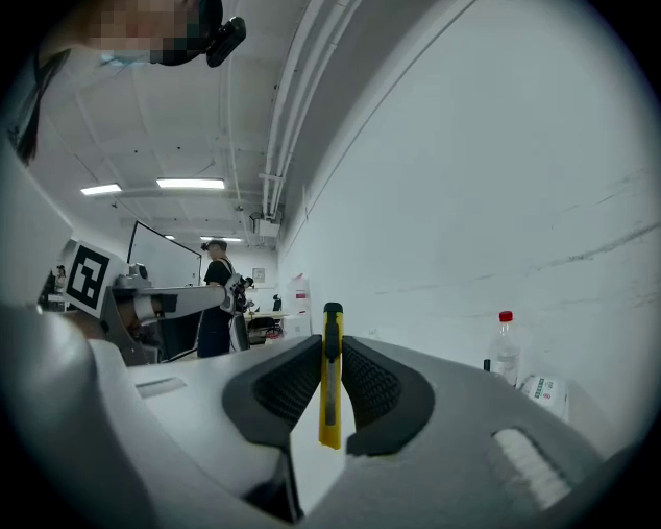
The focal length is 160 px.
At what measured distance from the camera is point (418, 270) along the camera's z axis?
552mm

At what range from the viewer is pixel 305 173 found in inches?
83.25

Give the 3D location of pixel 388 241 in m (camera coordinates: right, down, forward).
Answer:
(0.270, -0.107, 0.703)

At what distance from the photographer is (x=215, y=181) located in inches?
69.00

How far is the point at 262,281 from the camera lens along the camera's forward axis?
4855 mm

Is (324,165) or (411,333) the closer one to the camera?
(411,333)

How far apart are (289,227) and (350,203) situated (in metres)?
2.321

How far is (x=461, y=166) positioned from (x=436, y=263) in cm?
33.9

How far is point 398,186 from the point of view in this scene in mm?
629

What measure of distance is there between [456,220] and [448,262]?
5.40 inches

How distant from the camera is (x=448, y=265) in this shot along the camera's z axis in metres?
0.439

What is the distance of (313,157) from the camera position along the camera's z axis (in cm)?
187.9

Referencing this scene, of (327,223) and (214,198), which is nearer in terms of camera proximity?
(327,223)

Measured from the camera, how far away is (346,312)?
102.9 centimetres

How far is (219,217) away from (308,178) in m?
3.065

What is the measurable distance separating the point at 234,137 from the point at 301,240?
6.680ft

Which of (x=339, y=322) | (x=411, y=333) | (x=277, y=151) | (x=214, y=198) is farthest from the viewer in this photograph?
(x=214, y=198)

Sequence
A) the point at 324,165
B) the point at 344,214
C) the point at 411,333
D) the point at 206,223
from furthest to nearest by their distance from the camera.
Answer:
1. the point at 206,223
2. the point at 324,165
3. the point at 344,214
4. the point at 411,333

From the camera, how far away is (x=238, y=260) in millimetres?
4650

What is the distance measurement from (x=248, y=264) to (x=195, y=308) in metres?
5.271

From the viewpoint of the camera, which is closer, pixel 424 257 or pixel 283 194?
pixel 424 257

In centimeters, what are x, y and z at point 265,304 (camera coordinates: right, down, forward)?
(-206.7, 126.2, 472.1)

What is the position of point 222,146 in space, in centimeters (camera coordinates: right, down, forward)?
(-178.6, -192.8, 191.6)
